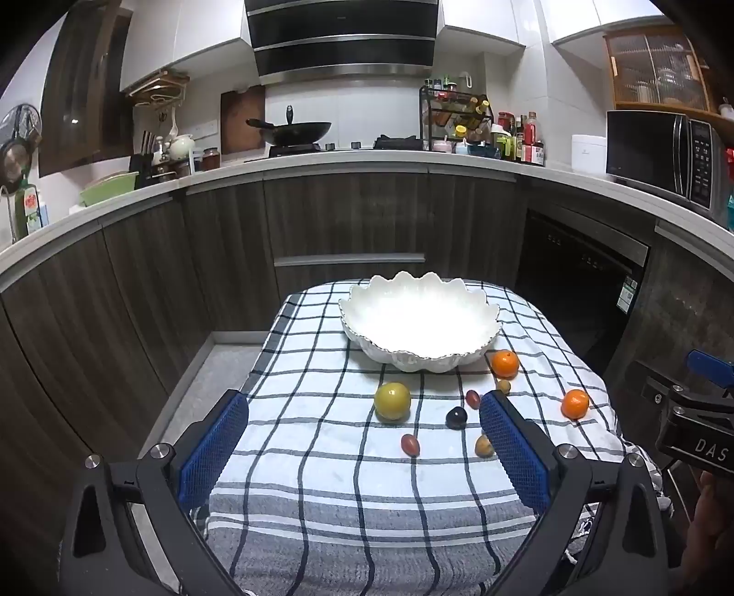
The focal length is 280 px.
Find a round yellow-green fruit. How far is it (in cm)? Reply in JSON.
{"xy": [393, 396], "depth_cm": 33.3}
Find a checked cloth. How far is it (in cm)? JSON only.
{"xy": [319, 504], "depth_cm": 24.4}
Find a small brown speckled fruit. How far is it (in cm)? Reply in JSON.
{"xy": [482, 448], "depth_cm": 28.1}
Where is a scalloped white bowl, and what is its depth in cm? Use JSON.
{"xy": [426, 323], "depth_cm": 54.0}
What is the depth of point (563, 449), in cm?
6.2
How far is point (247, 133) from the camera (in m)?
1.212
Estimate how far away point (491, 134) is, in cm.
104.2
